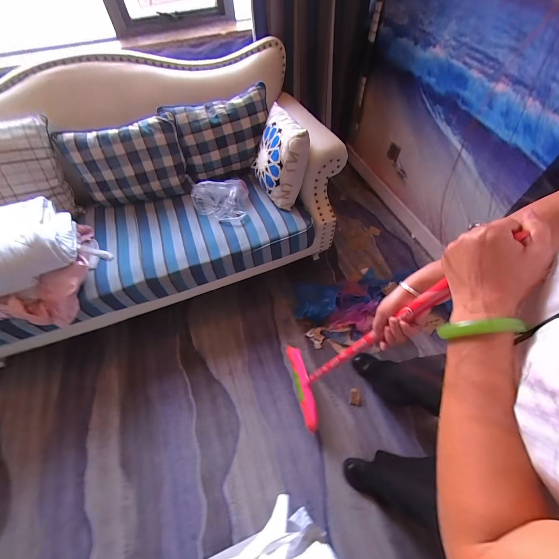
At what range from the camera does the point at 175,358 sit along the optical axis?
1245 mm

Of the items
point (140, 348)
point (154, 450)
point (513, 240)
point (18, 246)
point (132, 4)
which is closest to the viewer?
point (513, 240)

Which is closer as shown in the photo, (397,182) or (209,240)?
(209,240)

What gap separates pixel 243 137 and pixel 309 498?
1506mm

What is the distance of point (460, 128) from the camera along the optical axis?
46.29 inches

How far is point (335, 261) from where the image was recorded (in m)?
1.650

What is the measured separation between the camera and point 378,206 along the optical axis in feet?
5.630

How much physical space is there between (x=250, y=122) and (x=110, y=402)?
1.369m

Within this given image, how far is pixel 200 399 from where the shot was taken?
1.185 meters

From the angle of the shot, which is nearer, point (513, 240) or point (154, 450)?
point (513, 240)

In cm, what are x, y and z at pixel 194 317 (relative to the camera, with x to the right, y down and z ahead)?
(-43.6, 19.2, 137.1)

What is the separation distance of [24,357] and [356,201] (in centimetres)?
193.4

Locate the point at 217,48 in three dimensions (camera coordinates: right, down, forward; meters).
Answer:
(-0.285, -1.069, 1.238)

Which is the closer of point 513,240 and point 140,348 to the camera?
point 513,240

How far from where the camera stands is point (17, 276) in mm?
935

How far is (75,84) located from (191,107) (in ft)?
1.536

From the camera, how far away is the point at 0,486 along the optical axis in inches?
39.99

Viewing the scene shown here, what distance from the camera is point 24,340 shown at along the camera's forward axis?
109.7cm

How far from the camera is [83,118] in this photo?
1.273 metres

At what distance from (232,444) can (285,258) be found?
0.841 metres

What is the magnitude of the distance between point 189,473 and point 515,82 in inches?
72.26

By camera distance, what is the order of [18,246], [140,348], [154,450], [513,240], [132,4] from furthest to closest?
[132,4]
[140,348]
[154,450]
[18,246]
[513,240]

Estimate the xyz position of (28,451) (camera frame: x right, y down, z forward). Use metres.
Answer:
(-1.003, 0.689, 1.070)
